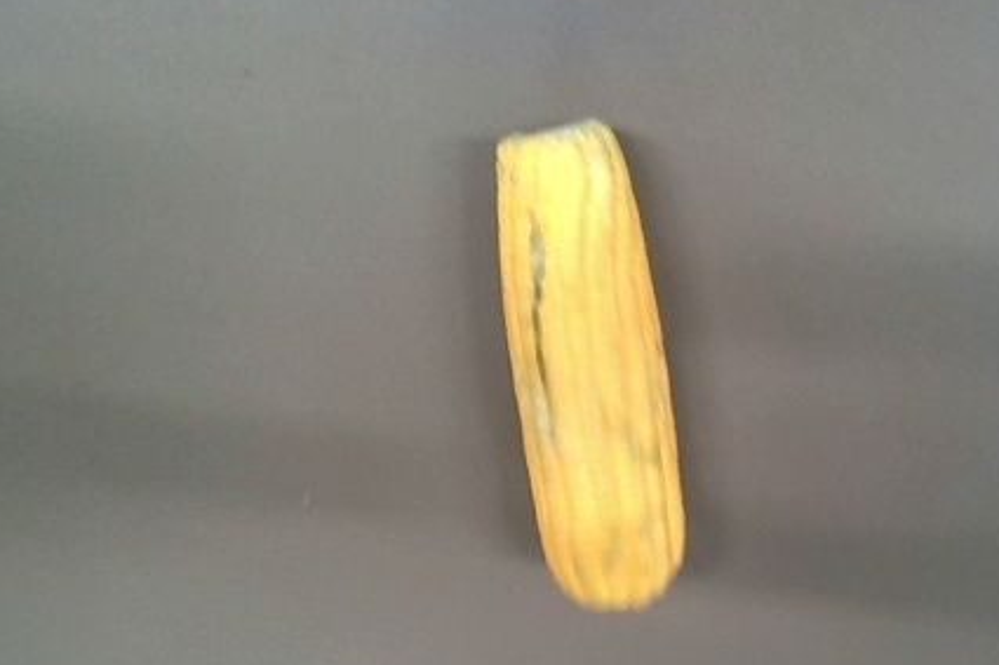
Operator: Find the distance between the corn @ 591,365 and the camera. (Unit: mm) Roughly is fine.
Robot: Around 273 mm.
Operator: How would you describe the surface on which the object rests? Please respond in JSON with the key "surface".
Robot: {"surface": "plain grey surface"}
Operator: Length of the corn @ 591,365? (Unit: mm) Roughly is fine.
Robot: Around 154 mm.
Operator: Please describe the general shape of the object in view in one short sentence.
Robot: The object is long and narrow, with a rounded lower end and a flatter upper end.
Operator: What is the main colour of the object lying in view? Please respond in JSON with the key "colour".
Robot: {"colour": "yellow"}
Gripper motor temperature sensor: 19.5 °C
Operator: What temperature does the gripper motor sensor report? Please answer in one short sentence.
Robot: The gripper motor temperature sensor reports 19.5 °C.
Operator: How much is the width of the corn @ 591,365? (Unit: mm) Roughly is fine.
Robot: Around 48 mm.
